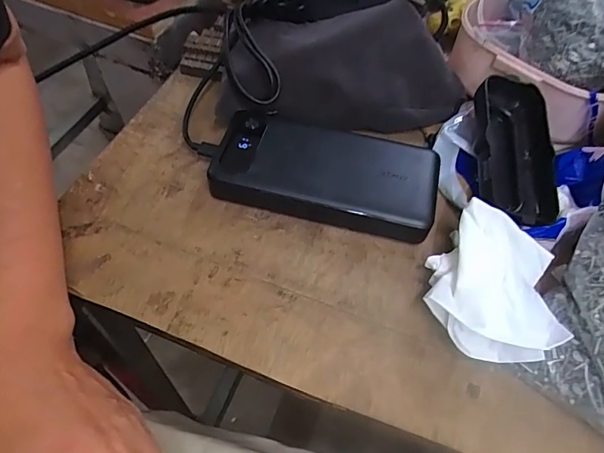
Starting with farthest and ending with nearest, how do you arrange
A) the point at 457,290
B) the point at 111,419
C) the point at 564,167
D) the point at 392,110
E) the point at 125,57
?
the point at 125,57, the point at 392,110, the point at 564,167, the point at 457,290, the point at 111,419

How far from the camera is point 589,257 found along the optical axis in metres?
0.262

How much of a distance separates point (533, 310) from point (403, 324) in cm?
7.4

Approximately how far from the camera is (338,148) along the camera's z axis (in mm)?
322

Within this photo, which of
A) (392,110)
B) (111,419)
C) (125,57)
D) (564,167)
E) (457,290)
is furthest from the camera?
(125,57)

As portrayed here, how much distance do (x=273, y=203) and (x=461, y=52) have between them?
8.30 inches

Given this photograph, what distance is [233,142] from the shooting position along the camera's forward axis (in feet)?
1.057

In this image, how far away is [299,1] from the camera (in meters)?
0.341

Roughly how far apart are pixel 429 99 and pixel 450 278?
160mm

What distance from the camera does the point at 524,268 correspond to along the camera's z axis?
278 mm

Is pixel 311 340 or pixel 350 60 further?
pixel 350 60

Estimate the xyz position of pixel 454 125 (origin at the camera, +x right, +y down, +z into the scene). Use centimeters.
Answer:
(11.2, -7.5, 33.3)

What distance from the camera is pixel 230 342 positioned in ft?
0.874

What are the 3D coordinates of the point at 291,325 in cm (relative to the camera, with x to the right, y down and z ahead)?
(-0.6, 6.0, 27.4)

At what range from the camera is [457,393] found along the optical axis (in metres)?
0.259

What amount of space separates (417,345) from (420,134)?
6.95 inches

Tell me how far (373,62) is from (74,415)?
0.977 ft

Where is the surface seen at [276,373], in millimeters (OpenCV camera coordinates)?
(-15, 84, 258)

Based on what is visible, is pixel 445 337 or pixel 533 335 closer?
pixel 533 335

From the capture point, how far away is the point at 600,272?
0.830ft

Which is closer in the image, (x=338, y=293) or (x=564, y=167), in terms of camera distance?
(x=338, y=293)

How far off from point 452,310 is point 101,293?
0.683ft

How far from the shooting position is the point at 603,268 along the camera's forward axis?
9.97 inches
